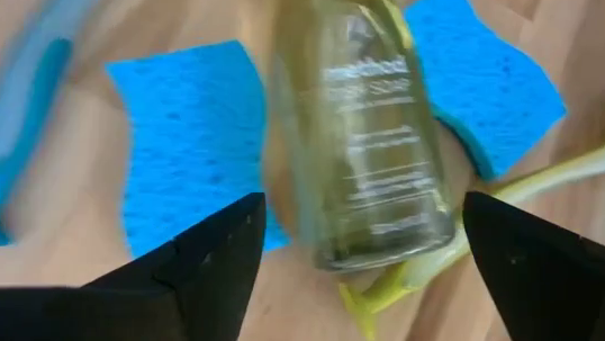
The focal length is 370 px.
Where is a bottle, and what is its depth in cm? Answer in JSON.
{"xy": [358, 154], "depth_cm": 13.5}
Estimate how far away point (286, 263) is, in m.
0.187
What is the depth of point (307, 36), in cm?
14.2
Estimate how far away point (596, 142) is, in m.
0.234
